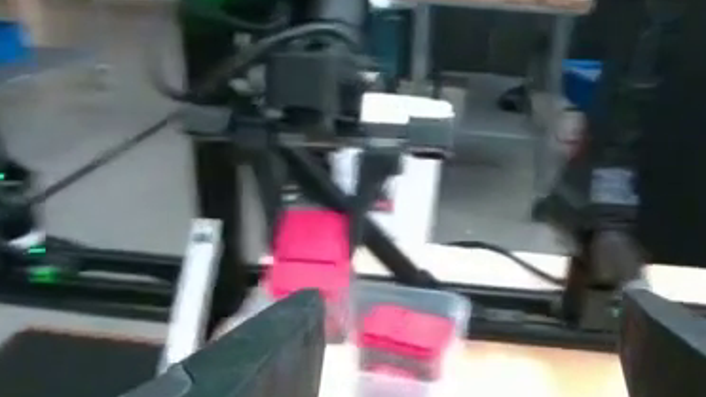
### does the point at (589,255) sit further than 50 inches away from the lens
No.

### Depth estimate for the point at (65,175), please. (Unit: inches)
Around 126.2 inches.

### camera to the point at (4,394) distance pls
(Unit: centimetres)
Around 174.9 centimetres.

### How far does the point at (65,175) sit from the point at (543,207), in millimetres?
Around 3080 millimetres.

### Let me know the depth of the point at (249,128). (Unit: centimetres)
Around 41.7 centimetres.

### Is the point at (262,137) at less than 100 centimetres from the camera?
Yes.

